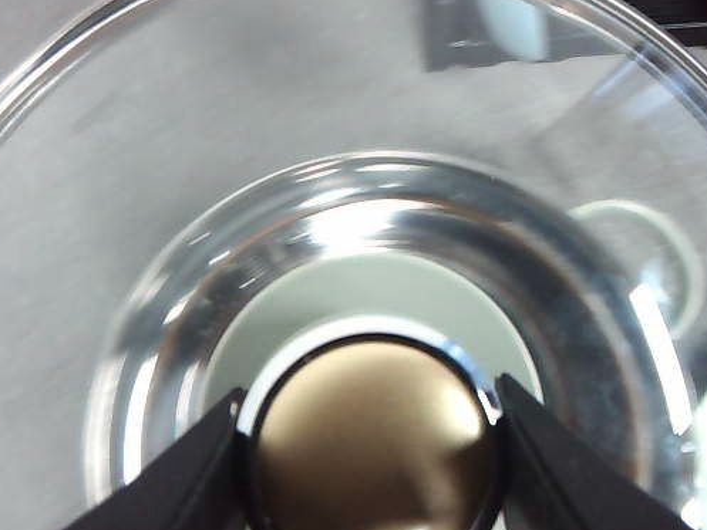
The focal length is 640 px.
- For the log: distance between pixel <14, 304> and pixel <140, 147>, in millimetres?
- 124 millimetres.
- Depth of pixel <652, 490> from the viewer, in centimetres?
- 21 centimetres.
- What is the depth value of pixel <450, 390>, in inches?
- 4 inches.
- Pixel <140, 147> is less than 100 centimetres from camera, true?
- Yes.
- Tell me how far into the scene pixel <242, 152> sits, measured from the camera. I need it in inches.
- 17 inches.
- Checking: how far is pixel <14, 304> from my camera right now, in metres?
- 0.41 metres.
